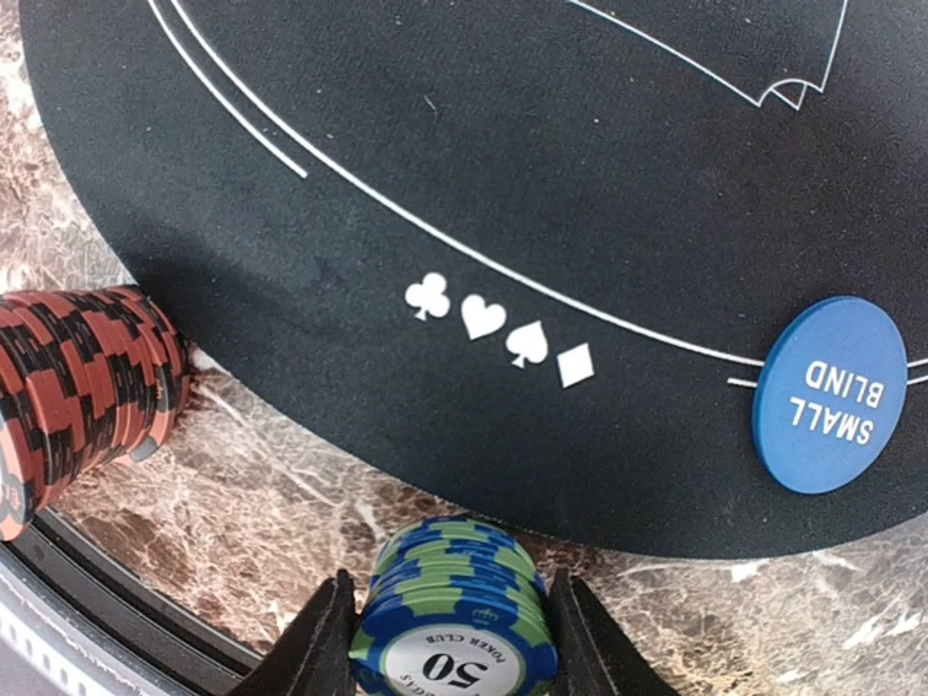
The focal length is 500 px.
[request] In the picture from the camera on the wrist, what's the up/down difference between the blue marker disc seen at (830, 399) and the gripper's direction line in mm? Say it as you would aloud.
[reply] Up by thirty-eight millimetres.
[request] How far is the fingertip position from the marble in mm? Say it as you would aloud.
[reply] Fifty-six millimetres.
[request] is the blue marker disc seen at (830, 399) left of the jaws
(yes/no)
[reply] No.
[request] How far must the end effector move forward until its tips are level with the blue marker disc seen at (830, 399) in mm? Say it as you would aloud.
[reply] Fifteen millimetres.
